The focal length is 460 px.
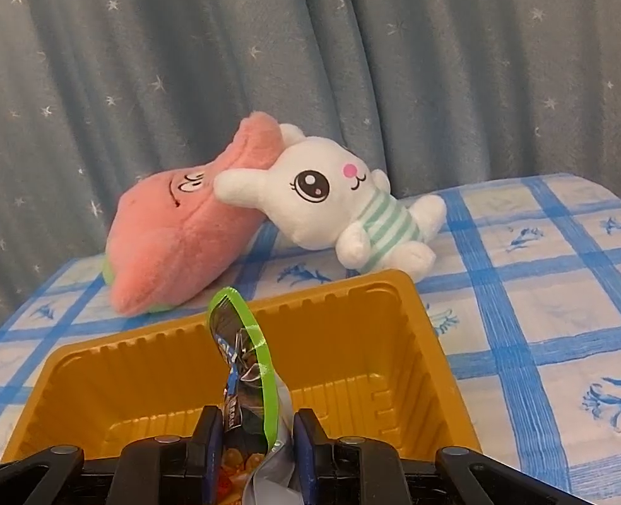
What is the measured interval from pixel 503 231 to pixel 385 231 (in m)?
0.163

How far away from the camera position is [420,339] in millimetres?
249

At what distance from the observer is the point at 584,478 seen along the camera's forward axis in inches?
8.32

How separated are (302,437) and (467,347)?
0.249 metres

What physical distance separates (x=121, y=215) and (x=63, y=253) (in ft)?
1.278

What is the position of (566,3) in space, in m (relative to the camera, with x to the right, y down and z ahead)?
(0.357, -0.349, 0.514)

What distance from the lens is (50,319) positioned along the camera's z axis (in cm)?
53.3

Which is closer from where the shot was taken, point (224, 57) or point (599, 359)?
point (599, 359)

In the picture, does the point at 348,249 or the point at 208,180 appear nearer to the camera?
the point at 348,249

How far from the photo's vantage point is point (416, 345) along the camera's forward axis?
25.1 cm

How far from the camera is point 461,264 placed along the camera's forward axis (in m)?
0.433

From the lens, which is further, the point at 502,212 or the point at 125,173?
the point at 125,173

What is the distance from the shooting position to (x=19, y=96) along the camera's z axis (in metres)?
0.613

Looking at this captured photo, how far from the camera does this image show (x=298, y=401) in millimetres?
313

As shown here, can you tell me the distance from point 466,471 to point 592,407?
0.776 feet

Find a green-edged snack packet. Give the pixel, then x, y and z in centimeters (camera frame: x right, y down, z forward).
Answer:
(250, 368), at (-1.9, 3.7, 14.6)

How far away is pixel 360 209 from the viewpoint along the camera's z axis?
389mm

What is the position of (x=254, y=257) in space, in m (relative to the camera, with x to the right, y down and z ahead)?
(-0.065, 0.006, 0.547)
